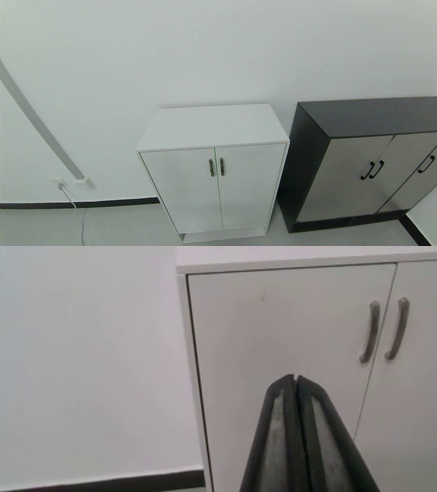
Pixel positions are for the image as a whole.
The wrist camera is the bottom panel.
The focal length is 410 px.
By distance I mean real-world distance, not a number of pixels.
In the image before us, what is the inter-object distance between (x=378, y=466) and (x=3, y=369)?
74.9 centimetres

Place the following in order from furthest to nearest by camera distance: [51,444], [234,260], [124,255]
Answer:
[51,444] → [124,255] → [234,260]

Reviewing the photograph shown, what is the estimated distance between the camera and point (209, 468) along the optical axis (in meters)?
0.635

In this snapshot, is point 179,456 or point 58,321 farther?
point 179,456

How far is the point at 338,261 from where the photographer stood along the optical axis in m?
0.450

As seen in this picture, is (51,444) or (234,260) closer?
(234,260)

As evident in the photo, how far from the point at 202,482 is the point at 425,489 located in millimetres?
578

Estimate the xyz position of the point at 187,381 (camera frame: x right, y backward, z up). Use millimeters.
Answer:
(-65, -901, -28)

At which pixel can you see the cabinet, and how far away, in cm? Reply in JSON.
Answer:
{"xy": [363, 363], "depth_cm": 54.8}

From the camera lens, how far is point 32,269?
2.414 feet

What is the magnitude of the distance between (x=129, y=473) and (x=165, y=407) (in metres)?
0.257

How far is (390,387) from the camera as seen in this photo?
1.912 feet

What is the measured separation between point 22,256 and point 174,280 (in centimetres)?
24.7

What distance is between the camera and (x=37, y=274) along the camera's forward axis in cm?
74.1

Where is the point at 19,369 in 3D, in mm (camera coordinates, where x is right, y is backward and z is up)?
(-392, -854, -3)

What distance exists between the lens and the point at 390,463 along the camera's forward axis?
703 mm

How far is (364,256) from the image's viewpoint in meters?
0.448

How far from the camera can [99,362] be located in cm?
85.5
